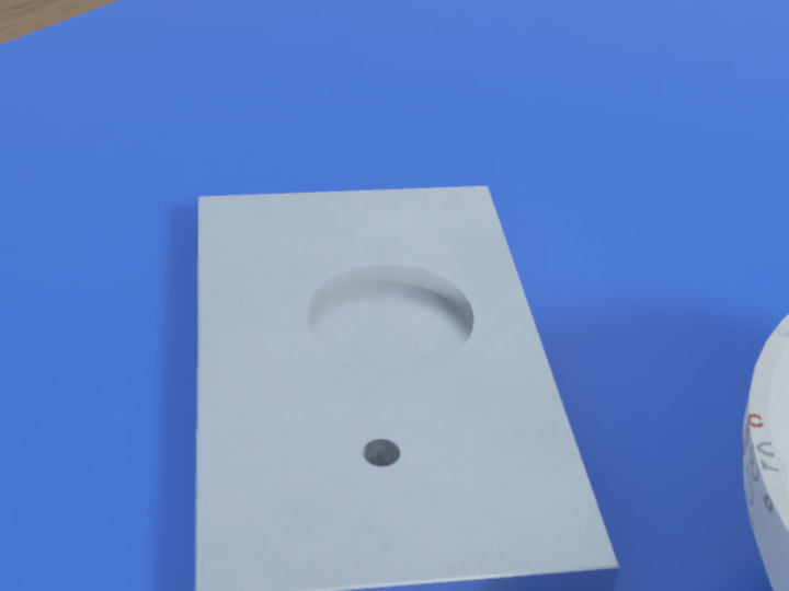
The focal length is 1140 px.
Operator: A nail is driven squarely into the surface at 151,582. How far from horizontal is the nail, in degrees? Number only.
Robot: 90
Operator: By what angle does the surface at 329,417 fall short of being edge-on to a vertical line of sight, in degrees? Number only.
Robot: 90
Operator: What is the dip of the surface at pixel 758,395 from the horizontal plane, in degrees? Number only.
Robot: 0
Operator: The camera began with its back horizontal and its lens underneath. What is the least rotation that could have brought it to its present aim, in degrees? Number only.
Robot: 51
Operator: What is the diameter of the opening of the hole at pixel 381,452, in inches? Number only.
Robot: 0.4
